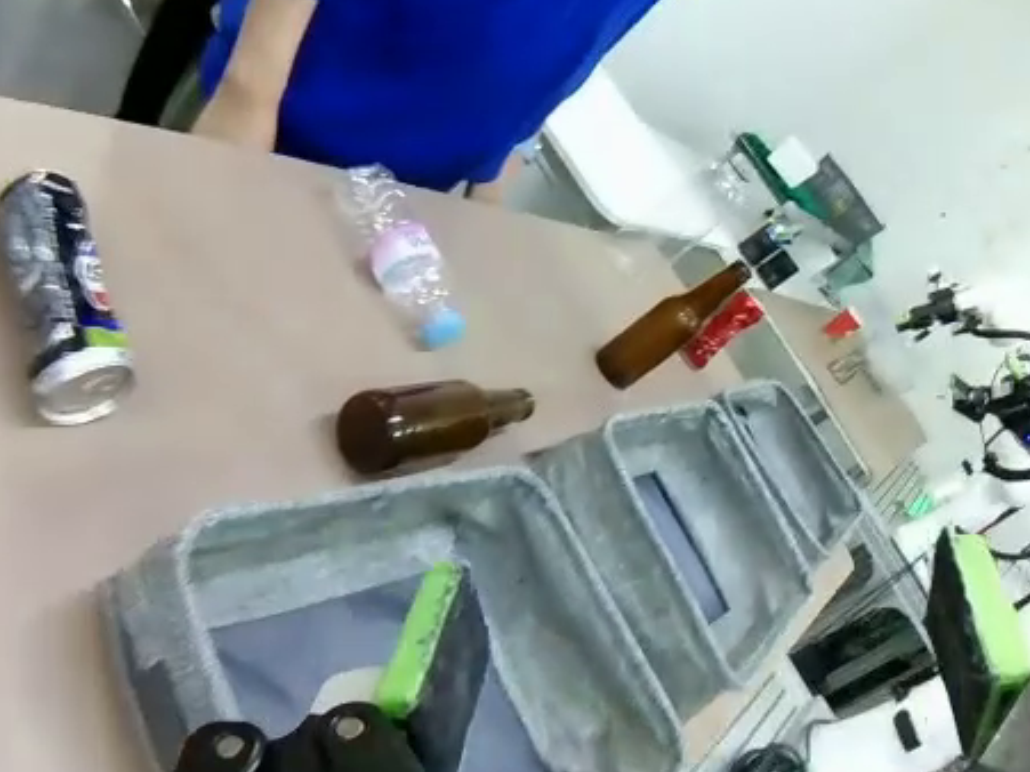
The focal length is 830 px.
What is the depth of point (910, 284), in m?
3.278
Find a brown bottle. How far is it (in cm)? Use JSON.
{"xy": [681, 316], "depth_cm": 84.9}
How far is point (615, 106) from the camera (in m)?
1.757
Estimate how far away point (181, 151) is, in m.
0.574
